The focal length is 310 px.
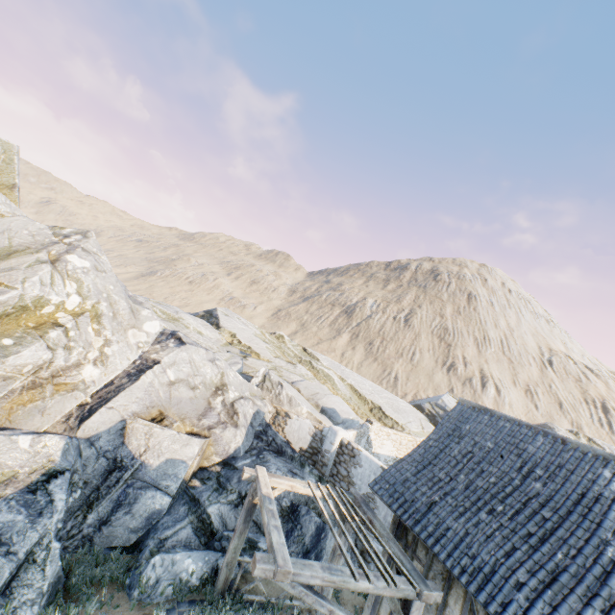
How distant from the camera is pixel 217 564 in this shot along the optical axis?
802 centimetres

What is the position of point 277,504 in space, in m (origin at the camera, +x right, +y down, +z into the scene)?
(-1.00, 6.46, 10.11)

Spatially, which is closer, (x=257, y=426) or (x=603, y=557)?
(x=603, y=557)

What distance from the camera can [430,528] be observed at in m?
6.60

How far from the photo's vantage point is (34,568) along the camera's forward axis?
5.77 meters

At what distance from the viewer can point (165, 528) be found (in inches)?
327

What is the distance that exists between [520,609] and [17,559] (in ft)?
28.8

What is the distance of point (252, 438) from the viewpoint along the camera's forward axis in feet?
40.8

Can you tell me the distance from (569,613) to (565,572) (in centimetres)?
59

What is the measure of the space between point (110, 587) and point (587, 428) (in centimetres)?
6899

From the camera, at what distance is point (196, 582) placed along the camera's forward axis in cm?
752

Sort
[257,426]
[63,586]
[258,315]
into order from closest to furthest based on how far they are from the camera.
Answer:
[63,586] → [257,426] → [258,315]

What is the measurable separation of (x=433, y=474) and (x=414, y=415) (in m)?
19.9

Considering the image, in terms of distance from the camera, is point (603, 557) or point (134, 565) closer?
point (603, 557)

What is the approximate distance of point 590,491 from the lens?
5992mm

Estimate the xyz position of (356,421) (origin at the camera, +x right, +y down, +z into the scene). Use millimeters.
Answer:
(2885, 6770, 18281)

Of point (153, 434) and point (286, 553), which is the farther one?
point (153, 434)

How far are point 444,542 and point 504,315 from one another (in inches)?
3340

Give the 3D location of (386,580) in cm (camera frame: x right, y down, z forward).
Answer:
(139, 478, 538)

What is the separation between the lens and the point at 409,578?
5.61m

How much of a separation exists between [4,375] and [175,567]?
6503mm

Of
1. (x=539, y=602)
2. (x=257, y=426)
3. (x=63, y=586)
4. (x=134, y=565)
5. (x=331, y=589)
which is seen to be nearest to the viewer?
(x=539, y=602)

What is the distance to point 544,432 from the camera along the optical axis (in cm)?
741
